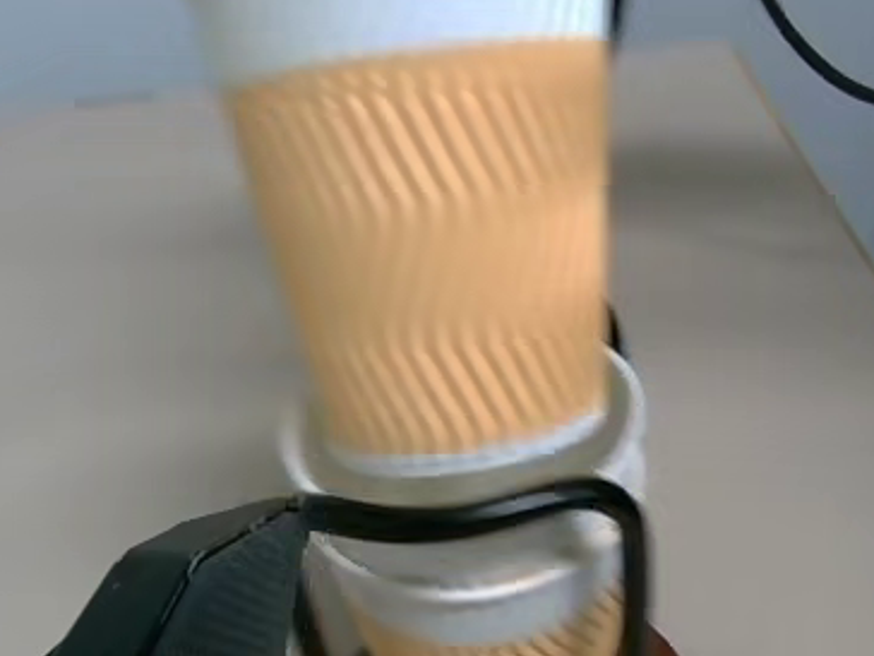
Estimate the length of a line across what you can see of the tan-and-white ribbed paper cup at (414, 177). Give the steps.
True size ≈ 5.8 cm
Edge pixels: (250, 177), (606, 177)
Size in the image = 606 − 250 = 356 px
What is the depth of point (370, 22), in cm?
12.8
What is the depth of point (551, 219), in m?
0.152
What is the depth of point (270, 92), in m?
0.136
